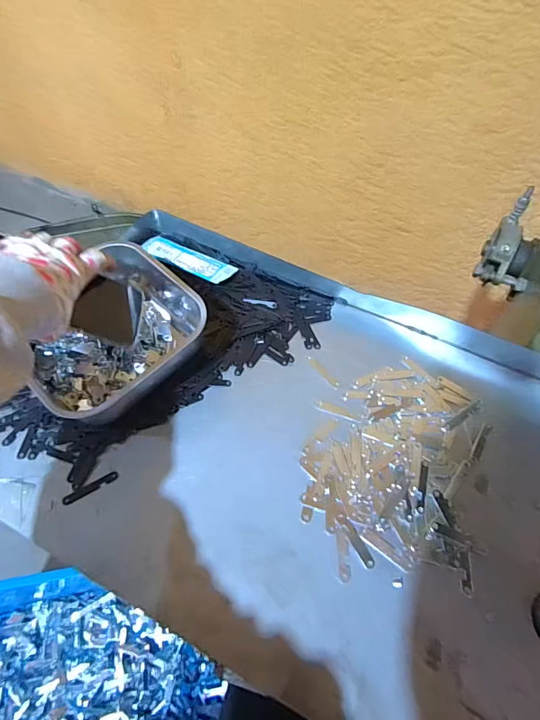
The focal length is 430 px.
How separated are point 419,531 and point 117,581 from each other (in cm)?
27.0

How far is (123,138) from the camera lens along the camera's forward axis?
1549 millimetres

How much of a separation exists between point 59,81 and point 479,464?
1.84 metres

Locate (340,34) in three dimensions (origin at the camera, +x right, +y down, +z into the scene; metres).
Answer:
(0.168, -0.770, 0.977)

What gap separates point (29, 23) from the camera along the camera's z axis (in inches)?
55.24

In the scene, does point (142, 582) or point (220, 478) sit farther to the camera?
point (220, 478)

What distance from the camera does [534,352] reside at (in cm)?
47.7

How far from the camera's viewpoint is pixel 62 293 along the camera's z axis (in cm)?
35.5

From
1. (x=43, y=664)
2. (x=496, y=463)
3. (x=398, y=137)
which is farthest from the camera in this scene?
(x=398, y=137)

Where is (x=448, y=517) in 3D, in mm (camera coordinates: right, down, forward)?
(167, 147, 398)

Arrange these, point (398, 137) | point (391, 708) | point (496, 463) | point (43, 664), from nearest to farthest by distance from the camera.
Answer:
point (391, 708) → point (496, 463) → point (43, 664) → point (398, 137)

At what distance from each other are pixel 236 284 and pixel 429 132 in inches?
31.81

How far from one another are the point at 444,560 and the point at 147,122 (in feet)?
5.05

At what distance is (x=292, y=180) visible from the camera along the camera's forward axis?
1329mm

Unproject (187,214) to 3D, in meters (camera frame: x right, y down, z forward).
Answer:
(-0.323, -0.575, 1.673)

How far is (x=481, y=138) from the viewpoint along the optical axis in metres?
0.99

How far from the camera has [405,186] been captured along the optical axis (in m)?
1.17

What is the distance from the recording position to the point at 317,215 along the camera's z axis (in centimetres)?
138.4

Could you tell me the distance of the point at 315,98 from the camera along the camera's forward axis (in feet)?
3.65

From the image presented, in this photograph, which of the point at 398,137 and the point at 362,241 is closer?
the point at 398,137

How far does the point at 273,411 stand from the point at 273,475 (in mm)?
73

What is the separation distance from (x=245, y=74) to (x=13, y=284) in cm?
111.9
